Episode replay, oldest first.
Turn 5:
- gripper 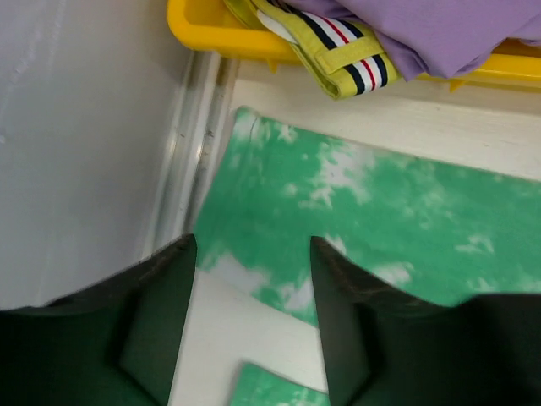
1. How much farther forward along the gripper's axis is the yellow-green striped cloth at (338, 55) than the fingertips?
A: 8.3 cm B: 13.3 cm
A
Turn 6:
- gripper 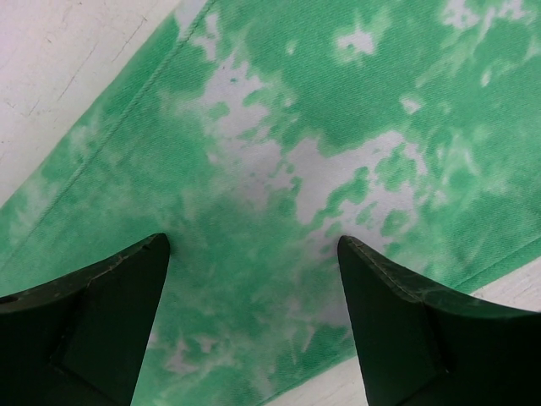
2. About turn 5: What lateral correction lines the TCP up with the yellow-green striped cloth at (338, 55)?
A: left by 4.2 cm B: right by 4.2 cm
B
